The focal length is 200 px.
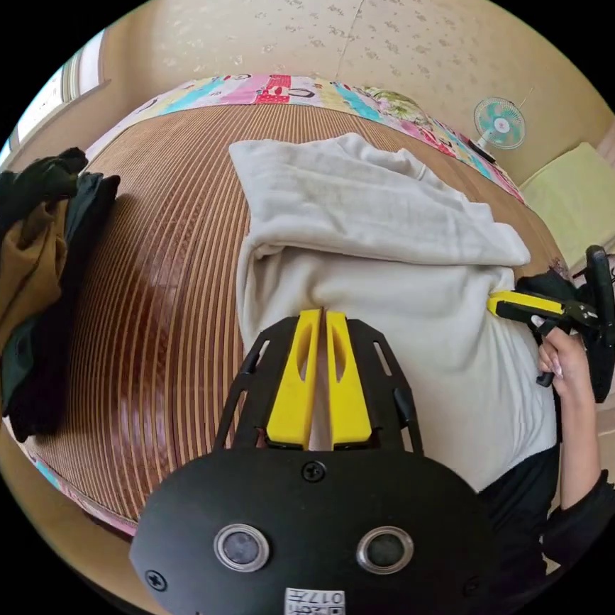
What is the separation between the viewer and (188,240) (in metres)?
0.237

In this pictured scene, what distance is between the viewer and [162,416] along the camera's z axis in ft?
0.501

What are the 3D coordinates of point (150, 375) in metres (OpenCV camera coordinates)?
(-0.166, 0.068, 0.167)

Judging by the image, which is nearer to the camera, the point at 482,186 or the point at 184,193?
the point at 184,193

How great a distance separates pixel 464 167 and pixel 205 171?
1.057 m

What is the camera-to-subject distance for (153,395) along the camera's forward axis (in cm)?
15.9

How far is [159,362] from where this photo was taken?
174 millimetres

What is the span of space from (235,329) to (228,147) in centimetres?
40.5

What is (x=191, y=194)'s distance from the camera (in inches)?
10.70

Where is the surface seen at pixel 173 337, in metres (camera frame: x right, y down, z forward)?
(-0.144, 0.030, 0.187)

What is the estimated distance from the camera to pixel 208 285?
0.216 meters

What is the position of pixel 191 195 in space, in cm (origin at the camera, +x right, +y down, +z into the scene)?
(-19.2, -18.3, 27.1)

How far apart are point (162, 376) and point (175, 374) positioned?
17 millimetres

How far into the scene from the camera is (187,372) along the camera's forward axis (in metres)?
0.175

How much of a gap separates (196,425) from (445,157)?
44.08 inches

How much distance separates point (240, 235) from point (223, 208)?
0.066 m

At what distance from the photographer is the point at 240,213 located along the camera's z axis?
0.265m

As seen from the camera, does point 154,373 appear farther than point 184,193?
No

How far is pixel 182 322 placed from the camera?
195 mm

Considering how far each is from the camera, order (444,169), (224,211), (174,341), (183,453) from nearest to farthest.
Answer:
(183,453) < (174,341) < (224,211) < (444,169)

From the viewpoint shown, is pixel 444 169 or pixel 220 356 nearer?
pixel 220 356

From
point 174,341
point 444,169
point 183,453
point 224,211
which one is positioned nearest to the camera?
point 183,453
